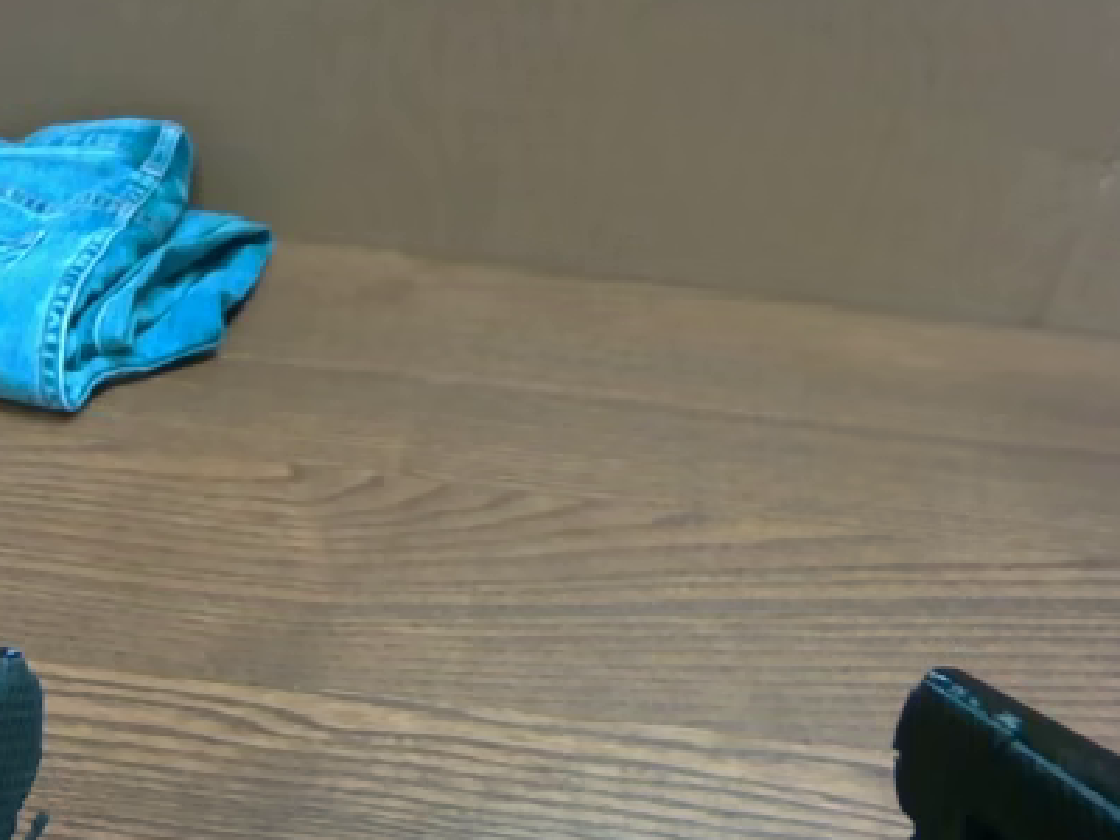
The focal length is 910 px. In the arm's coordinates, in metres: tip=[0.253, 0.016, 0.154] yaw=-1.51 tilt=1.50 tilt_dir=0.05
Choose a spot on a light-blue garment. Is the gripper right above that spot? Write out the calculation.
Light-blue garment: pixel (4, 267)
Where the gripper would land: below the picture
Gap right in the picture ≈ -0.217 m
Gap up in the picture ≈ 0.344 m
Picture right, in the arm's axes = (cos(yaw), sin(yaw)) = (cos(-1.51), sin(-1.51)) = (0.061, -0.998)
Picture up, in the arm's axes = (-sin(yaw), cos(yaw)) = (0.998, 0.061)
Move = gap right * picture right + gap up * picture up = -0.217 * (0.061, -0.998) + 0.344 * (0.998, 0.061) = (0.330, 0.238) m
Goal = tip + move = (0.253, 0.016) + (0.330, 0.238) = (0.583, 0.254) m
Distance to move = sqrt(0.330^2 + 0.238^2) = 0.407 m
Lined up (within 0.02 m)? 0.407 >= 0.02, so no
